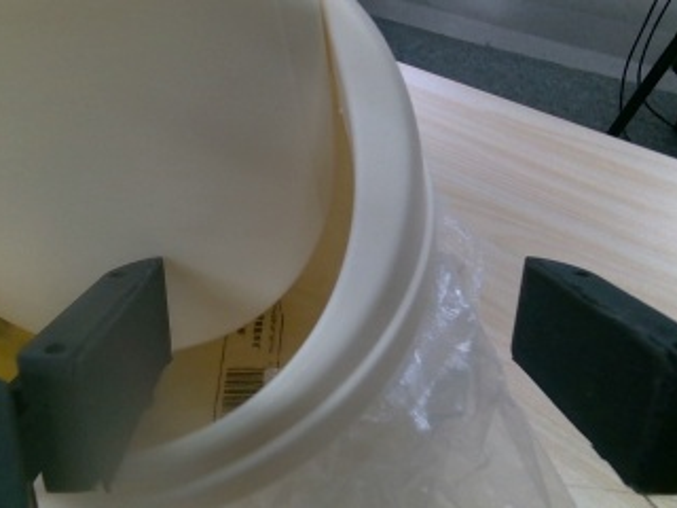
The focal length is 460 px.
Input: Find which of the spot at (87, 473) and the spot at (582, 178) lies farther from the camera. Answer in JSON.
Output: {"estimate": "spot at (582, 178)"}
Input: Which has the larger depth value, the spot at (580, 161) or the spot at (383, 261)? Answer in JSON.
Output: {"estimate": "spot at (580, 161)"}
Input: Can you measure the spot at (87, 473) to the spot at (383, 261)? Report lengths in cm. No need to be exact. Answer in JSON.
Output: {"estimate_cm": 6}
